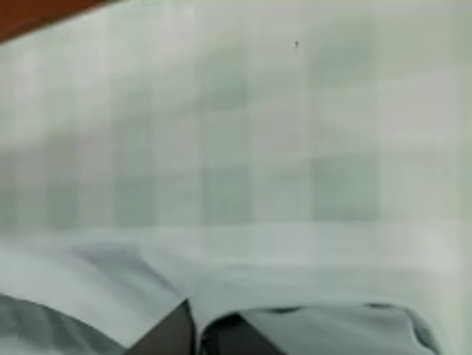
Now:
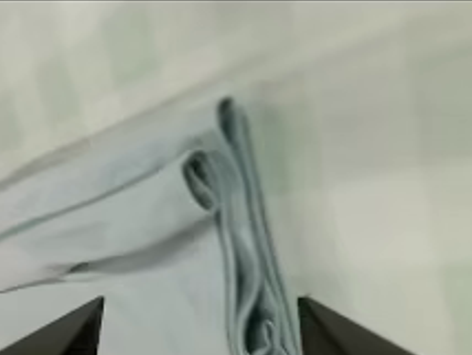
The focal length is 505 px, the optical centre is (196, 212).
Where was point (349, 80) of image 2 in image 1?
out of view
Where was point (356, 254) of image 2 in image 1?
out of view
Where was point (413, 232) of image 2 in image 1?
out of view
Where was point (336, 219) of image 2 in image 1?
out of view
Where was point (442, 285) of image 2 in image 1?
out of view
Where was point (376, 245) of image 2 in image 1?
out of view
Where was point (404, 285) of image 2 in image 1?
out of view
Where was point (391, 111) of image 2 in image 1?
out of view
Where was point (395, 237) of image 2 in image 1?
out of view
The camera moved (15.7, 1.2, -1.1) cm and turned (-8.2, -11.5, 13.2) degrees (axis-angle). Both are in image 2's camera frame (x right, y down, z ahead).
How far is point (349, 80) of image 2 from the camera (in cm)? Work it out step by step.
In image 1: out of view, so can't triangulate
Depth ≈ 20.2 cm
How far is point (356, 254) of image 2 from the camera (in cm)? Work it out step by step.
In image 1: out of view, so can't triangulate
Depth ≈ 22.3 cm
